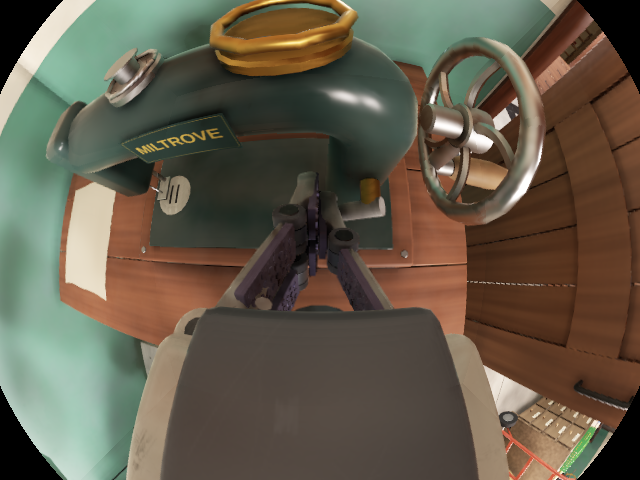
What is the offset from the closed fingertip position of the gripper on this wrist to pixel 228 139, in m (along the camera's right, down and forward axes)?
(-0.044, -0.033, -0.042)

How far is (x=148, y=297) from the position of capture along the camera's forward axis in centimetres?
25.1

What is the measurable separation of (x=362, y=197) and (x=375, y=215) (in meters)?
0.015

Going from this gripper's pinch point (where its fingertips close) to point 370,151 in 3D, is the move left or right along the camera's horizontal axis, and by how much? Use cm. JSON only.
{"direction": "right", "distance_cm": 2.9}

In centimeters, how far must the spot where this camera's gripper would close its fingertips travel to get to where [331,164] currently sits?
5.0

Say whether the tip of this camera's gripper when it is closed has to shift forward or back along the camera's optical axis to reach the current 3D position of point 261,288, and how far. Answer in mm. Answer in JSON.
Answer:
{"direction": "back", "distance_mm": 69}

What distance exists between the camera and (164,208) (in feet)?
0.762

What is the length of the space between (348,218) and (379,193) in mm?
27

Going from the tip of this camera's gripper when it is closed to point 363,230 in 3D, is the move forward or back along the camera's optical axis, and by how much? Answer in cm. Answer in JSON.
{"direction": "forward", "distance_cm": 9.9}

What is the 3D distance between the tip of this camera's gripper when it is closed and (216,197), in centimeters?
16.6

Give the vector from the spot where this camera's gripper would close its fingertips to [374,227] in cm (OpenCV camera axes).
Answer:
(6.3, 0.2, 10.0)

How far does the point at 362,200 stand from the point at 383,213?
16mm

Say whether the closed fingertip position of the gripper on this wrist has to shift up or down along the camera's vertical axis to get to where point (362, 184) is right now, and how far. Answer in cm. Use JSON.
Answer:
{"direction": "up", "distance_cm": 2.1}

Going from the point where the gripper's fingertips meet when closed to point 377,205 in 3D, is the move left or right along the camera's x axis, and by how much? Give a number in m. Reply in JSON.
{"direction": "right", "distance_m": 0.038}

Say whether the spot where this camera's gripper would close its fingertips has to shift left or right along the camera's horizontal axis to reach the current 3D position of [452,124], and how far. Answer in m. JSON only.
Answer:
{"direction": "right", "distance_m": 0.081}

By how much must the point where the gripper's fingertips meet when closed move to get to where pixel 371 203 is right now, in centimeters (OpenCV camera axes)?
(3.4, -0.7, -0.1)

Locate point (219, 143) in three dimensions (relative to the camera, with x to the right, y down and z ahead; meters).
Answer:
(-0.051, -0.049, 0.092)

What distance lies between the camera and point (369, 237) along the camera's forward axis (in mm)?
230

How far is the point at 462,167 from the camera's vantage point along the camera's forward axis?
0.110 meters

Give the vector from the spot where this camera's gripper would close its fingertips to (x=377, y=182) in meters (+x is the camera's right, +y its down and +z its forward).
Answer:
(0.040, -0.022, 0.002)
